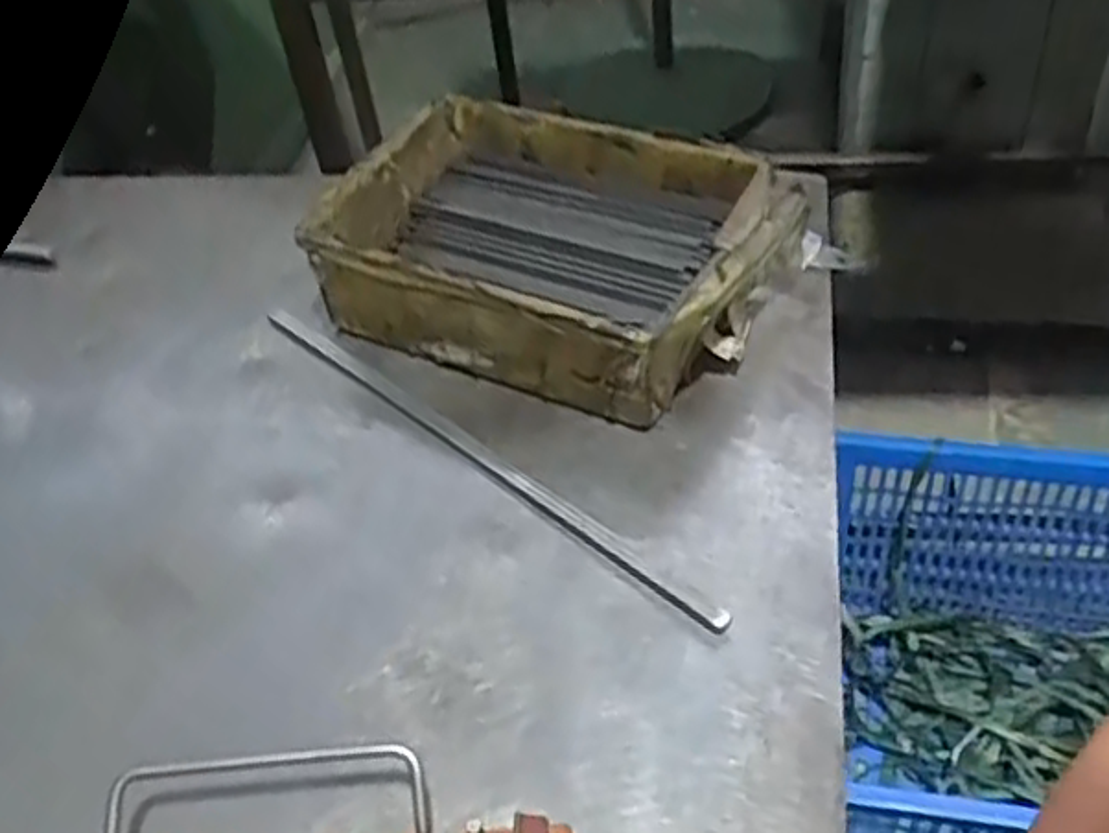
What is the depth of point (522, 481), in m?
0.60
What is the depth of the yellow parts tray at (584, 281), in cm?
65.8
